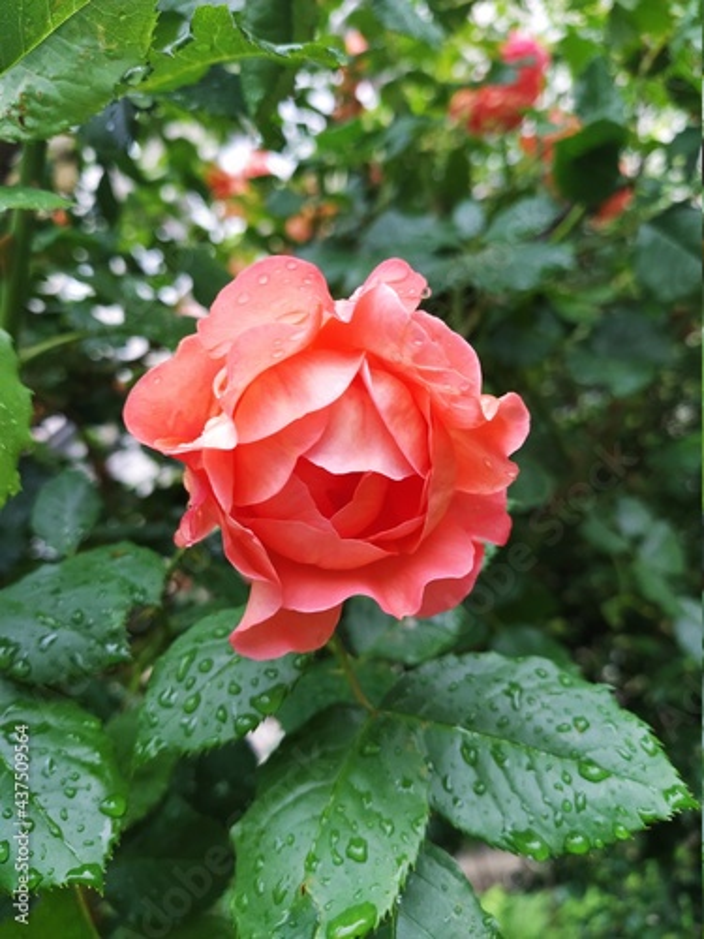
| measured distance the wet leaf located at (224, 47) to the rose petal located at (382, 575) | 12 cm |
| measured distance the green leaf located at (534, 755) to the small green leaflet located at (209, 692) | 7 cm |
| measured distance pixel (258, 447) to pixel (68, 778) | 8 cm |
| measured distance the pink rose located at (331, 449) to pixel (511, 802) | 8 cm |
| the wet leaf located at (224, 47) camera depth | 30 cm |
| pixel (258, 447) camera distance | 27 cm |
